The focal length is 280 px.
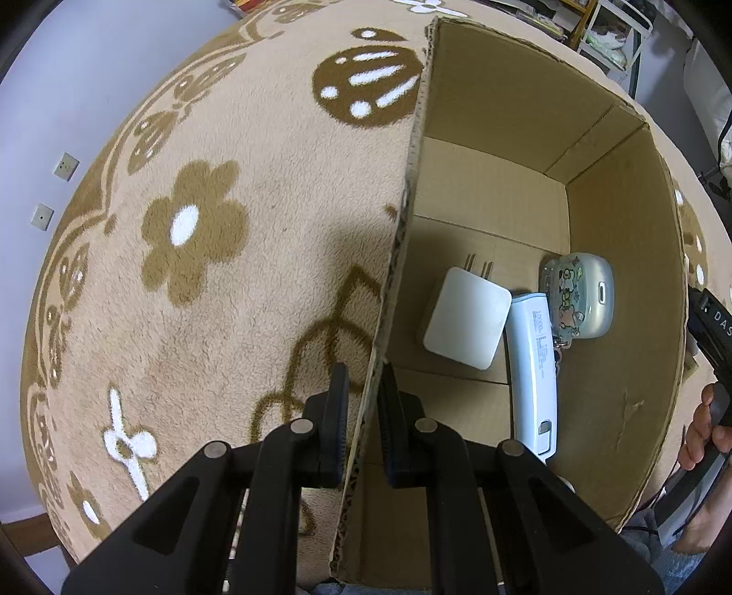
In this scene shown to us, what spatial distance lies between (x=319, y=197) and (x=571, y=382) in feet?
0.703

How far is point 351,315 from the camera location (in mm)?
174

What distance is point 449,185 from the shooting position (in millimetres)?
178

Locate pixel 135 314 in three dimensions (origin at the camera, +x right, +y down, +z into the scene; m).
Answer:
(-0.190, 0.013, 0.180)

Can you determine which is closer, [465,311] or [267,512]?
[267,512]

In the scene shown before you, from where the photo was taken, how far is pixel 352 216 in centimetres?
18.0

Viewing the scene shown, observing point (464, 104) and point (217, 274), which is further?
point (217, 274)

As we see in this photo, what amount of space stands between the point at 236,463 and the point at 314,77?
285mm

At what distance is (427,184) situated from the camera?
17.8 centimetres

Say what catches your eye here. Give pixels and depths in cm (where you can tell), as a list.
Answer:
- cardboard box [613, 256]
- pale blue power bank [533, 371]: 14.0 cm
- earbud case [579, 298]: 12.4 cm
- white plug adapter [467, 330]: 14.8 cm

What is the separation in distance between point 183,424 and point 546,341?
0.256 m

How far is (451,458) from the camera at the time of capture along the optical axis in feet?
0.202

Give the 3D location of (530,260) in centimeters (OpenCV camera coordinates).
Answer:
(11.6, -2.7, 17.0)

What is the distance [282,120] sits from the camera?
0.639 feet

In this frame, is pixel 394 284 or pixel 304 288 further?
pixel 304 288

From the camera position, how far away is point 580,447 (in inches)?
4.62

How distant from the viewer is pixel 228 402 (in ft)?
0.558

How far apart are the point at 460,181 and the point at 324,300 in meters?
0.124
